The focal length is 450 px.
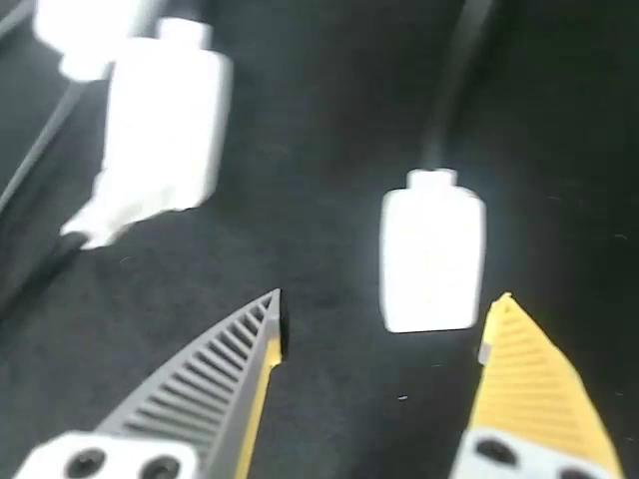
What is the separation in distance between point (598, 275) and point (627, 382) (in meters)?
0.053

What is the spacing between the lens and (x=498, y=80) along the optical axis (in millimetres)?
150

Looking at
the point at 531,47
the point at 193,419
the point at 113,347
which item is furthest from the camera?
the point at 113,347

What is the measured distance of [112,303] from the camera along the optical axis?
0.181 meters

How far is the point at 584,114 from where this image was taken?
15.3 cm

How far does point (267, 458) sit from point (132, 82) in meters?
0.164

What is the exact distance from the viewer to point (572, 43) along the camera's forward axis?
0.146m

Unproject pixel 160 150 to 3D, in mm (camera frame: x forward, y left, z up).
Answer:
(140, 45, 26)

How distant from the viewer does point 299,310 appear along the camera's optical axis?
18.0 centimetres

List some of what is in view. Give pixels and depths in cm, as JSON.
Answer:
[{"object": "white plug", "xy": [434, 258], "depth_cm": 15.0}]

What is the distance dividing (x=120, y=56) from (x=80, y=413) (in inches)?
5.99

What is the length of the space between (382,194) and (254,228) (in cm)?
4.9

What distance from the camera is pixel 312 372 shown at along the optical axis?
0.619ft

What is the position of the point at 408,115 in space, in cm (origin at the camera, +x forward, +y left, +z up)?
(15.5, -3.4, 4.0)

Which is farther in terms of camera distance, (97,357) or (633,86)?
(97,357)

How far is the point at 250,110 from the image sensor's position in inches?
6.13

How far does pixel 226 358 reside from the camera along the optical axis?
0.101 m

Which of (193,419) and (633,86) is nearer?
(193,419)
